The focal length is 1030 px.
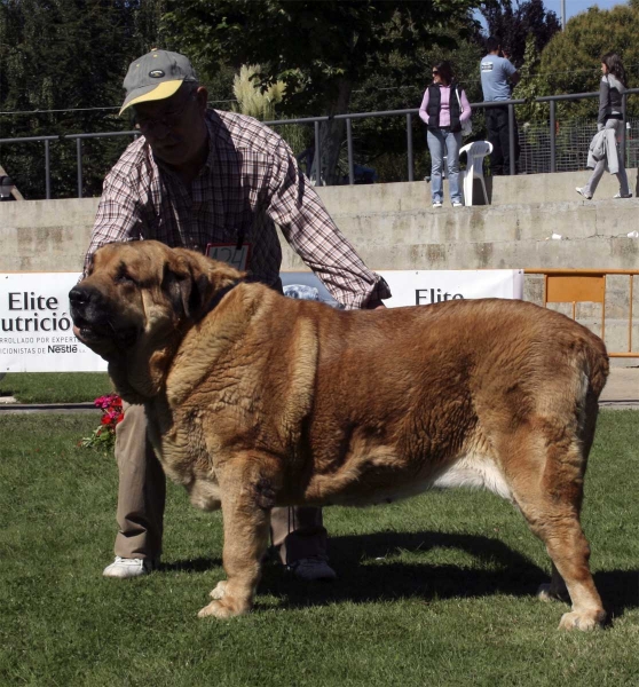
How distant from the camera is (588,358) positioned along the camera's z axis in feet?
14.5

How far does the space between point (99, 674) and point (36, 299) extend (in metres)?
7.47

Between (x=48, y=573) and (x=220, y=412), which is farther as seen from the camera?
(x=48, y=573)

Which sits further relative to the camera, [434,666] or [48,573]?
[48,573]

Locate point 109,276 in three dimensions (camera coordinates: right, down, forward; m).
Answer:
(-0.87, -0.28, 4.28)

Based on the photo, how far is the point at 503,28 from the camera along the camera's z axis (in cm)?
4931

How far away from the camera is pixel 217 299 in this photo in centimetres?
454

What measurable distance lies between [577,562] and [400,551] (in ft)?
5.51

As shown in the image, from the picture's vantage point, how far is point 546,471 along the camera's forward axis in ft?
14.2

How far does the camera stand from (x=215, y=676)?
3961mm

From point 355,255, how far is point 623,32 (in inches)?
1990

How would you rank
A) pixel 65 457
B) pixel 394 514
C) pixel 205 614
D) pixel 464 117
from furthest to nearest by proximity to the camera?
1. pixel 464 117
2. pixel 65 457
3. pixel 394 514
4. pixel 205 614

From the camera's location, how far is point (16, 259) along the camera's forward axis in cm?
1775

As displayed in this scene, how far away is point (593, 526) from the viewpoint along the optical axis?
20.3 feet

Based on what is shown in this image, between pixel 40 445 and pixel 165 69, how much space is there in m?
5.09

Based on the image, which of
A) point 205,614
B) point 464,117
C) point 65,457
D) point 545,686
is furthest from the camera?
point 464,117

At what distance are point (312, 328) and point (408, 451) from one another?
686mm

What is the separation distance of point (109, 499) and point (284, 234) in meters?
2.86

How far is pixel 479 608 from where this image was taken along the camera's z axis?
15.6ft

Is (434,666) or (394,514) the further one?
(394,514)

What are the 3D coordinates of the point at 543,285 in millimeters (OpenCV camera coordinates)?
(2653, -685, 12211)

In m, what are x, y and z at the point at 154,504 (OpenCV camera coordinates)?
(-0.86, 0.84, 5.38)

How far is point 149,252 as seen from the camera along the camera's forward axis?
4.37 metres
